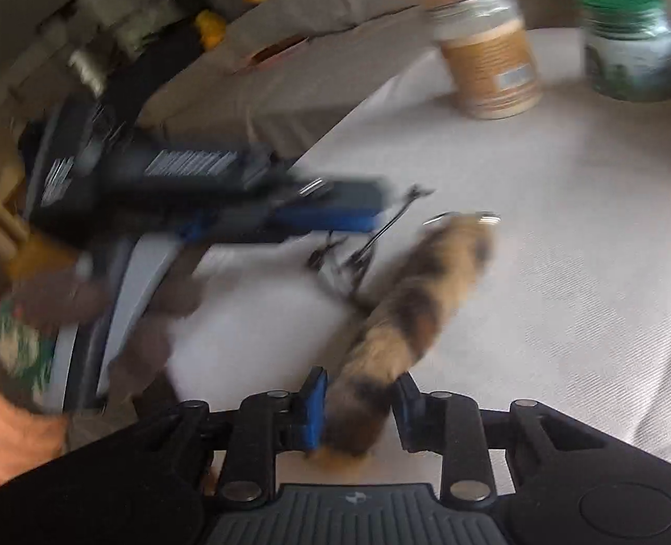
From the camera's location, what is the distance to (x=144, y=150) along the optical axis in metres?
0.149

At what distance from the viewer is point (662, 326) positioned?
12.0 centimetres

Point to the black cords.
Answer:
(351, 257)

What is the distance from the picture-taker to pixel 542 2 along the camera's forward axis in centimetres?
59.1

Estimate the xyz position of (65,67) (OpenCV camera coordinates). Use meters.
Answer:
(-2.078, -1.573, 2.126)

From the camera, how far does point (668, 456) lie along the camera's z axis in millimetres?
89

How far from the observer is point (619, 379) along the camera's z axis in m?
0.120

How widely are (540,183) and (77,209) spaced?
253 mm

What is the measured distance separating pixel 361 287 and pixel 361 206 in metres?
0.064

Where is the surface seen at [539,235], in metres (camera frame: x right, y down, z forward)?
(0.108, -0.021, 0.187)

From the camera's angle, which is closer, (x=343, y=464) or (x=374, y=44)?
(x=343, y=464)

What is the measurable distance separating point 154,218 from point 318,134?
78.2cm

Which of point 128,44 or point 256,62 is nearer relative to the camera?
point 256,62

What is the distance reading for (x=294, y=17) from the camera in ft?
4.802

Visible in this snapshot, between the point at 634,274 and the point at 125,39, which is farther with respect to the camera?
the point at 125,39

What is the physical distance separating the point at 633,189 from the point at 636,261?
0.177ft

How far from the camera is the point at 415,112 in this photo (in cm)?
35.0

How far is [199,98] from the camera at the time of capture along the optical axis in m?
1.831
